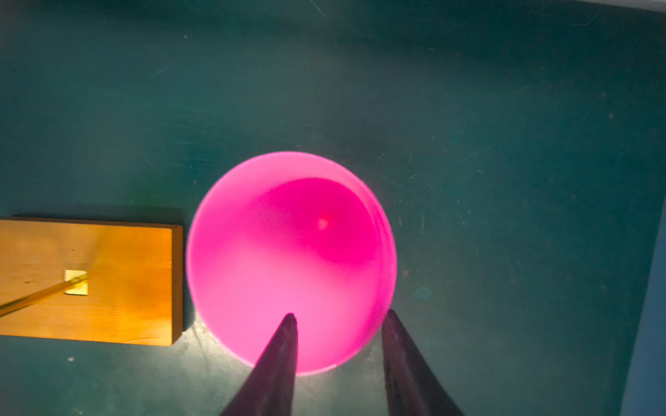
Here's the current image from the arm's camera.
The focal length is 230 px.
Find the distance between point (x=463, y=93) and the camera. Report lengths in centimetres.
24.4 cm
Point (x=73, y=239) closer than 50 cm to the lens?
yes
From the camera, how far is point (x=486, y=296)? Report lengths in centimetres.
25.6 cm
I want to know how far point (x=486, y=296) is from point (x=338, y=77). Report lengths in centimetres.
27.3 cm
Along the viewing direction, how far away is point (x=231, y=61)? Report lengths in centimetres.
24.9 cm
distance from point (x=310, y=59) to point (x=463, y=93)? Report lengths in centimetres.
16.3 cm
